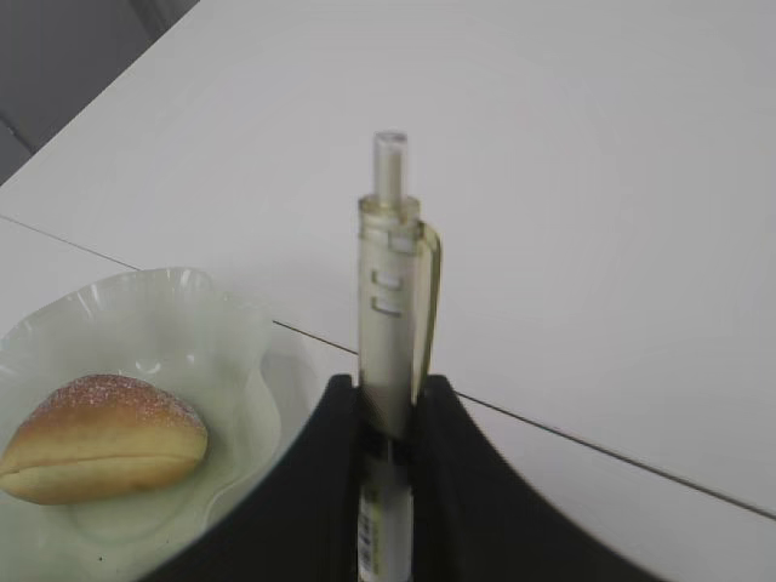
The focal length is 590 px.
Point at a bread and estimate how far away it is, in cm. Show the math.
Location: (109, 435)
Opposite edges: (89, 376), (109, 496)
Apparent span = sqrt((109 - 89)^2 + (496 - 376)^2) = 122 px
Real span ≈ 6.4 cm
Distance = focal length * real span / apparent span = 590 * 6.4 / 122 = 31.0 cm
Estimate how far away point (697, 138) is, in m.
0.413
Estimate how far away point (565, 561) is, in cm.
6.1
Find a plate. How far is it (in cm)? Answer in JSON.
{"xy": [163, 327], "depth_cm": 39.2}
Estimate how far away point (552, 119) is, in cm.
46.3
